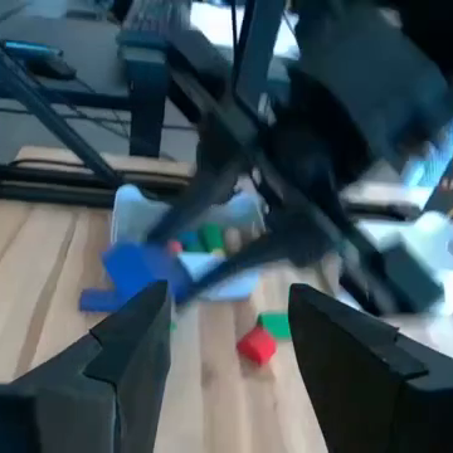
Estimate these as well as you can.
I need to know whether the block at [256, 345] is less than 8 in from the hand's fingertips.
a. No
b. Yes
a
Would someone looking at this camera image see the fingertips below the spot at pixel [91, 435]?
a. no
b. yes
a
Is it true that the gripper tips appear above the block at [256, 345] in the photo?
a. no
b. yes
b
